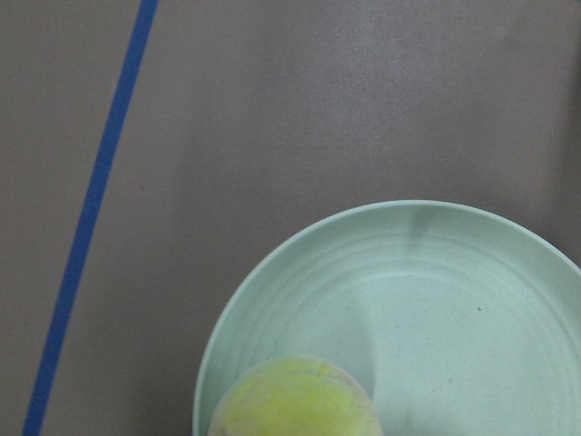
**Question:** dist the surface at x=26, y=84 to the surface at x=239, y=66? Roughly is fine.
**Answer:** 127 mm

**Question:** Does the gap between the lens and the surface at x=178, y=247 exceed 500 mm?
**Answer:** No

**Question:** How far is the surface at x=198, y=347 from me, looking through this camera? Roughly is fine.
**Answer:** 239 mm

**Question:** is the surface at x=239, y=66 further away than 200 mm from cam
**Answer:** Yes

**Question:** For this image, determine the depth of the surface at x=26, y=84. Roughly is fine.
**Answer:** 249 mm

